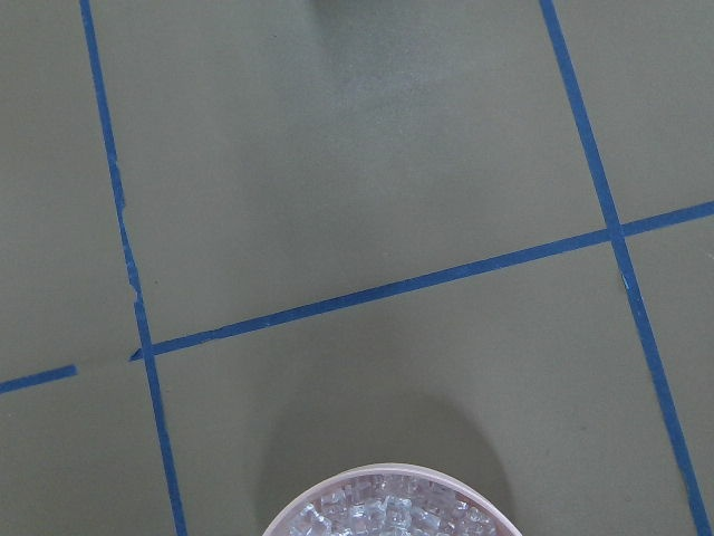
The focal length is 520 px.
Camera distance of the spot at pixel x=93, y=420 in cm?
=> It's roughly 46.3 centimetres from the lens.
Work out how far the spot at pixel x=60, y=128 is from the camera's viewpoint. Give it in cm.
=> The spot at pixel x=60, y=128 sits about 49.1 centimetres away.
how far away is the spot at pixel x=495, y=89 from the camera in this shot
Give it in cm.
=> Looks like 42.6 centimetres.
Quick one: depth of the spot at pixel x=223, y=181 in cm?
=> 46.0 centimetres or so.
distance camera the spot at pixel x=109, y=340
Give it in cm.
=> That's 46.6 centimetres.
Tell me the distance from the camera to the spot at pixel x=455, y=249. Give it in cm.
=> Looks like 42.2 centimetres.
